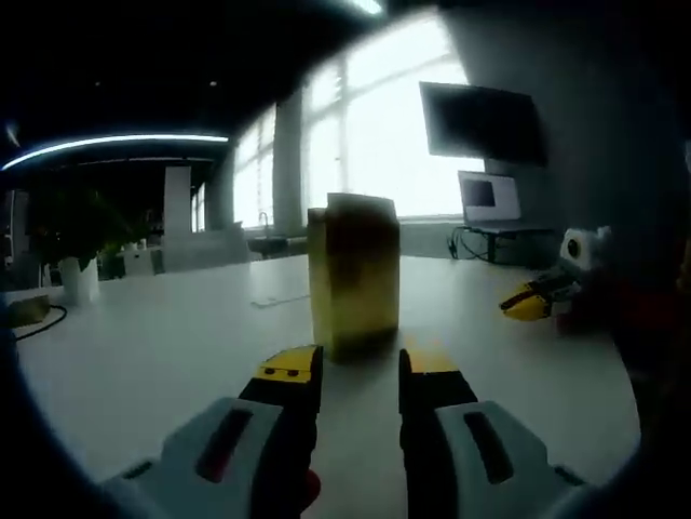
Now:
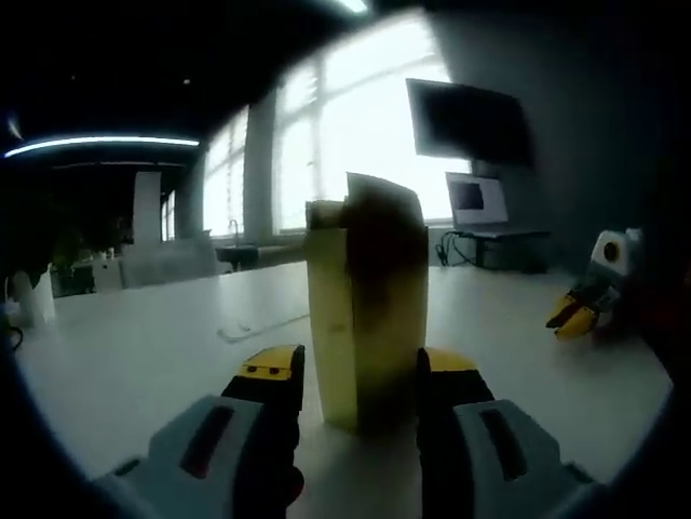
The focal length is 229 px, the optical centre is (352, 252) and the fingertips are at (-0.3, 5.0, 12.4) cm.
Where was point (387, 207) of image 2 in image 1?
[359, 215]
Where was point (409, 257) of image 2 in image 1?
[385, 258]
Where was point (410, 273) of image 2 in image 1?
[386, 270]
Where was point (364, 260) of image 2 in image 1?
[343, 260]
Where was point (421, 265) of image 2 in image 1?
[394, 263]
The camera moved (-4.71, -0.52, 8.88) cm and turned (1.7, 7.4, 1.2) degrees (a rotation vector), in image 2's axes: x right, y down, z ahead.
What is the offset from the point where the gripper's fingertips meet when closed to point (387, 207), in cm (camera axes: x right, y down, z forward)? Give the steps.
Match in image 1: (359, 215)
Lens distortion: small
Without the rotation = (359, 215) rotated by (-1.7, -7.4, -1.2) degrees = (329, 222)
Disparity in x = 329 − 387 = -58 px
Pixels from centre = 329 − 352 = -23 px
Depth = (focal length × move right − pixels from centre × move ahead) / disparity = (229 × (-4.71) − (-23) × 8.88) / (-58) = (-1078.59 − (-204.24)) / (-58) = -874.35 / (-58) = 15.1 cm
Right of the camera ≈ 2.4 cm
Down from the camera ≈ -3.1 cm
From the fingertips = (right, down, depth) − fingertips = (2.4, -3.1, 15.1) − (-0.3, 5.0, 12.4) = (2.7, -8.1, 2.7) cm
Between the fingers? no
